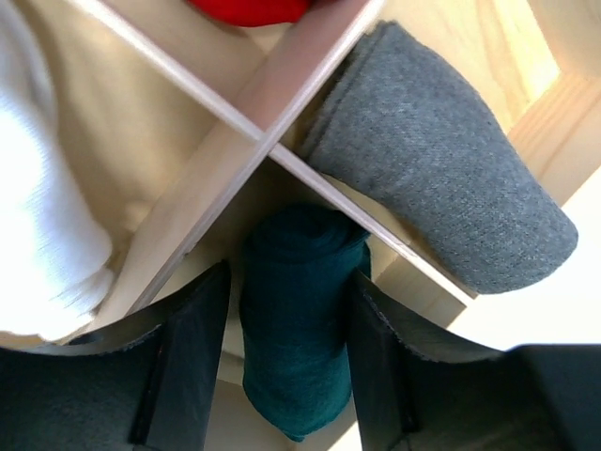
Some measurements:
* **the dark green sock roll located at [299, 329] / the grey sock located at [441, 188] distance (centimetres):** 6.7
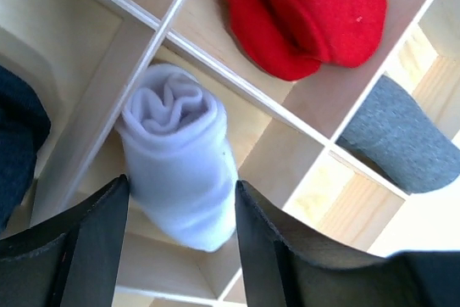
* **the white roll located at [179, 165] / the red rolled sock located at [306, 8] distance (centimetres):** 8.6
